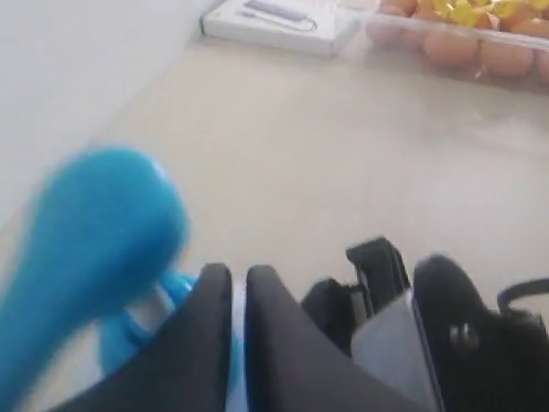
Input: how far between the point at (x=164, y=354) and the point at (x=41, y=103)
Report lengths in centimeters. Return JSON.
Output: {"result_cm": 46}
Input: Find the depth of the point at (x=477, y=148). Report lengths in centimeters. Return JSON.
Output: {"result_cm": 52}
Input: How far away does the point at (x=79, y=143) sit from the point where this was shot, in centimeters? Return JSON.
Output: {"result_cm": 55}
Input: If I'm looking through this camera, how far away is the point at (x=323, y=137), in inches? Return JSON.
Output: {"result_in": 22}
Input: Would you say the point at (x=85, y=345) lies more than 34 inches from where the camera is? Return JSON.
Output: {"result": false}
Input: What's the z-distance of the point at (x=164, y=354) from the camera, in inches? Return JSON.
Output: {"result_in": 3}
